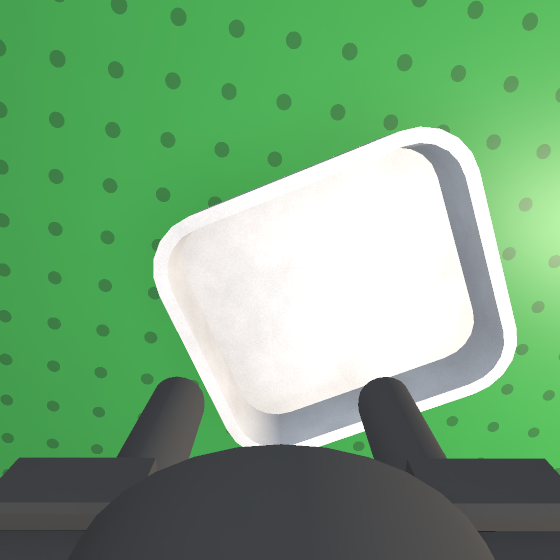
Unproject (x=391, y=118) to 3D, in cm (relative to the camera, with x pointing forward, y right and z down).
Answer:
(18.9, 5.6, -8.1)

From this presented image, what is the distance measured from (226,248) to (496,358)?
15.2 centimetres

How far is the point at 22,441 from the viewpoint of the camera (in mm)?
235

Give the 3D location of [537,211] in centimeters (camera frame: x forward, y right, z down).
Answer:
(20.3, 14.0, -3.7)

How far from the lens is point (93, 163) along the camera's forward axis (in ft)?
0.629

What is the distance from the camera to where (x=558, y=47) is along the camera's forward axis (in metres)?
0.182

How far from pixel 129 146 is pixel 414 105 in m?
0.145

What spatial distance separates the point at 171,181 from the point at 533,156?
189 mm

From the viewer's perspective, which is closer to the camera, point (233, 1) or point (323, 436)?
point (233, 1)

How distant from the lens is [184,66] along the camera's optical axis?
0.181 m

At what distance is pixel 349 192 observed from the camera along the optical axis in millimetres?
195

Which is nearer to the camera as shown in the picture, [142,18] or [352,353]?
[142,18]

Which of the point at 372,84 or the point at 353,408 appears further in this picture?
the point at 353,408

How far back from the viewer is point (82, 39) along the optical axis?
177 mm

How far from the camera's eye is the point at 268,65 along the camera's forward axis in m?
0.181

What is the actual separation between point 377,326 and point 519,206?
10.0 cm

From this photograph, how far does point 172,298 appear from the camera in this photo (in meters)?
0.178

